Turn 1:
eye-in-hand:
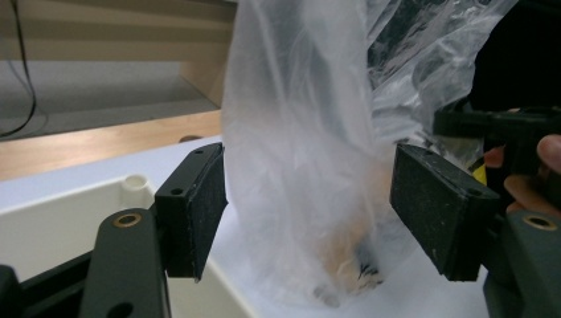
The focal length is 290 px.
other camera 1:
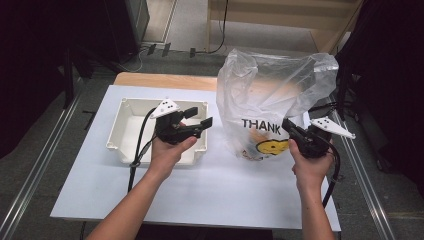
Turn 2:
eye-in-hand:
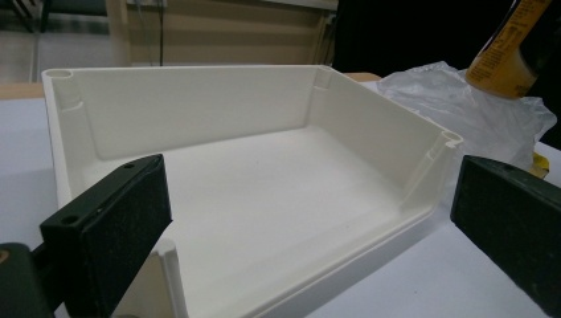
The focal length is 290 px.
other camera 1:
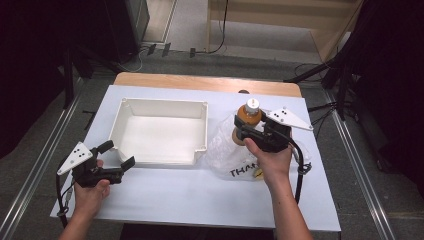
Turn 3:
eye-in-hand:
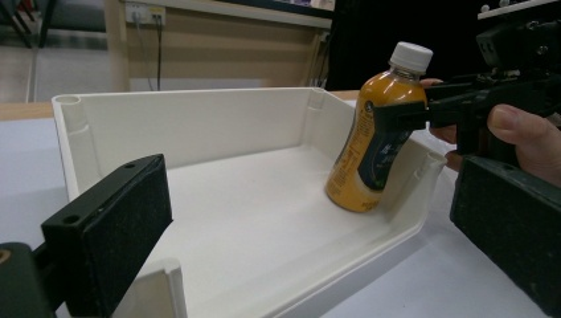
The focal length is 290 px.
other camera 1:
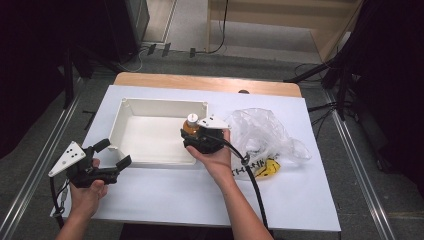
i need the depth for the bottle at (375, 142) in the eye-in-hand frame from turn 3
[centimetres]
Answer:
26.0 centimeters
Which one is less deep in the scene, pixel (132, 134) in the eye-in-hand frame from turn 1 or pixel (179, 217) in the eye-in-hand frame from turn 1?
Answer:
Pixel (179, 217) in the eye-in-hand frame from turn 1
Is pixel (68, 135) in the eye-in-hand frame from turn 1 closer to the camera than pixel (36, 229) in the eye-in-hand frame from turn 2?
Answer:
No
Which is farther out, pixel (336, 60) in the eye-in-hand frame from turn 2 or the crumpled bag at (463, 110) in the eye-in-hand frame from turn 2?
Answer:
Pixel (336, 60) in the eye-in-hand frame from turn 2
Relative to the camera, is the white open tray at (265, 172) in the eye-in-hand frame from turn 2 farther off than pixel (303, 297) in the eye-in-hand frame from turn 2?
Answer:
Yes
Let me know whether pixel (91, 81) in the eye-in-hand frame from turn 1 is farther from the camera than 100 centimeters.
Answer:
Yes
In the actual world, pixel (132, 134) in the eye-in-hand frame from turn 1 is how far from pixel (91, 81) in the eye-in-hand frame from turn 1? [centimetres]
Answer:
176.5 centimeters
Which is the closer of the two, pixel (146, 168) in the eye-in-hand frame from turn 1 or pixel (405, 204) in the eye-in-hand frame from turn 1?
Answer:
Pixel (405, 204) in the eye-in-hand frame from turn 1
